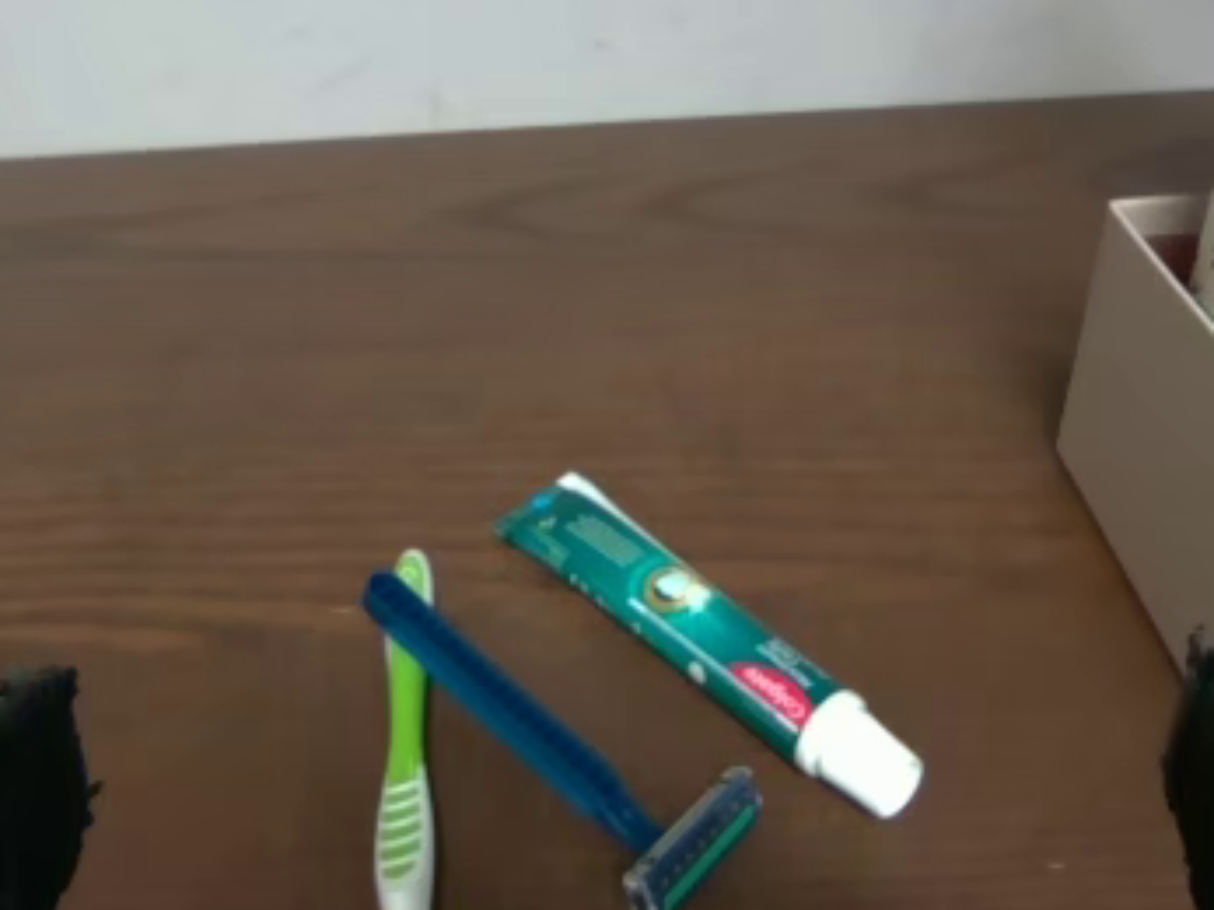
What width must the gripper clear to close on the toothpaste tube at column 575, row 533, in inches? 0.8 inches
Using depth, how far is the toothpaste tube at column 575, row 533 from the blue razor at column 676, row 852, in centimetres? 10.1 centimetres
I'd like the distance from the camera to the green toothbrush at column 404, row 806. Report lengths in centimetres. 25.4 centimetres
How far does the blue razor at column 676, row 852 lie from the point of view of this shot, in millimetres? 247 millimetres
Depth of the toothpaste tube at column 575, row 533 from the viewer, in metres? 0.329 metres
